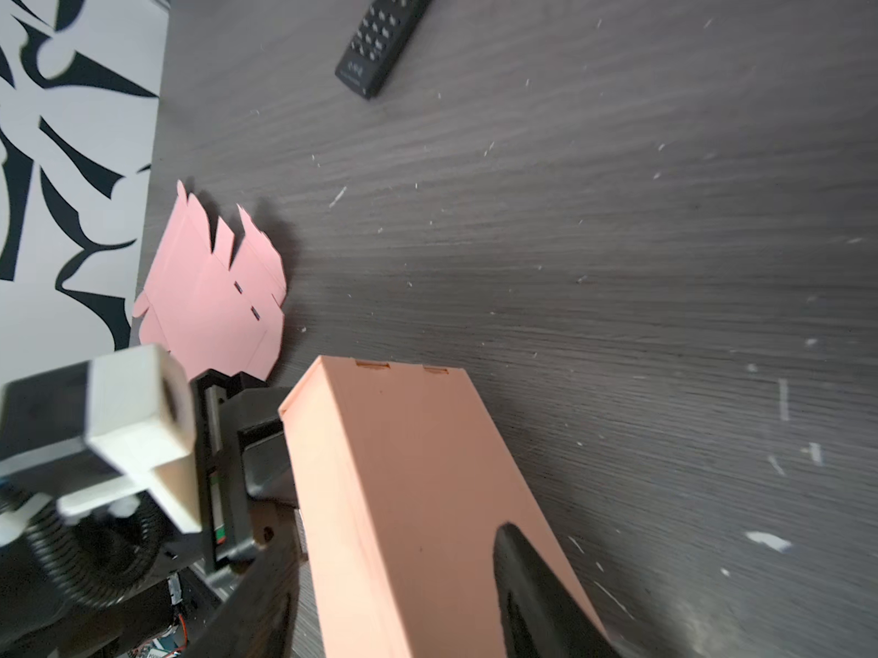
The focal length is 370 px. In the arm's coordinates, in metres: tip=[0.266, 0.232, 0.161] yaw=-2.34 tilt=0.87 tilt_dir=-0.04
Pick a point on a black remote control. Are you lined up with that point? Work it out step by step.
Black remote control: at (380, 45)
Spot straight below the gripper: (554, 456)
Gap right in the picture ≈ -0.101 m
Gap up in the picture ≈ 0.278 m
Picture right, in the arm's axes = (cos(yaw), sin(yaw)) = (cos(-2.34), sin(-2.34)) = (-0.696, -0.718)
Picture up, in the arm's axes = (-sin(yaw), cos(yaw)) = (0.718, -0.696)
Move = gap right · picture right + gap up · picture up = -0.101 · (-0.696, -0.718) + 0.278 · (0.718, -0.696) = (0.270, -0.121) m
New position = tip + move = (0.266, 0.232) + (0.270, -0.121) = (0.536, 0.111) m
Distance to move = √(0.270² + (-0.121)²) = 0.296 m
Lined up (within 0.02 m)? 0.296 ≥ 0.02, so no
